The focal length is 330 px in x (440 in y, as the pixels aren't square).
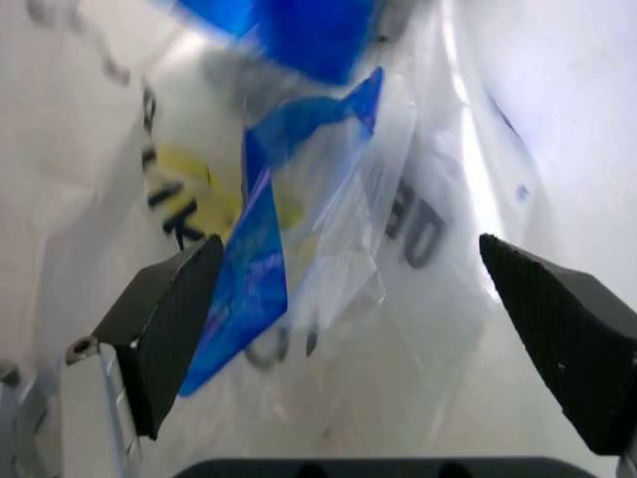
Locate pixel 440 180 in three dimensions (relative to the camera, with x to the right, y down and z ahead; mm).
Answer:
(75, -27, 201)

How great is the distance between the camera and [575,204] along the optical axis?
21.6 centimetres

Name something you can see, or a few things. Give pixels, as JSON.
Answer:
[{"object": "garbage bag", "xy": [330, 228]}]

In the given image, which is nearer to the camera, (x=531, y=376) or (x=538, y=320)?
(x=538, y=320)

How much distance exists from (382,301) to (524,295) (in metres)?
0.13

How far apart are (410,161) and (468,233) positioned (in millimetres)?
58

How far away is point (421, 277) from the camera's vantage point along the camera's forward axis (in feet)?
0.66

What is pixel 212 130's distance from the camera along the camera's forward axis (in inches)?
11.27

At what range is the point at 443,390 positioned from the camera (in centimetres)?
18.7

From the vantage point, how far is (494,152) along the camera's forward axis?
19.8 centimetres

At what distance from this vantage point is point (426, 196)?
207 mm

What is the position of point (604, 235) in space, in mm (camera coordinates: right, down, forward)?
(186, -1, 210)

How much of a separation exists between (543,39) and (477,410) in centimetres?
20.9

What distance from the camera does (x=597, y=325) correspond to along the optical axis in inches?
3.01

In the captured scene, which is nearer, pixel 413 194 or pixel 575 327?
pixel 575 327

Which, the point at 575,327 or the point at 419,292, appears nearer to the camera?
the point at 575,327

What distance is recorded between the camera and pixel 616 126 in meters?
0.20

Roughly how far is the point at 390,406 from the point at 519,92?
185 mm
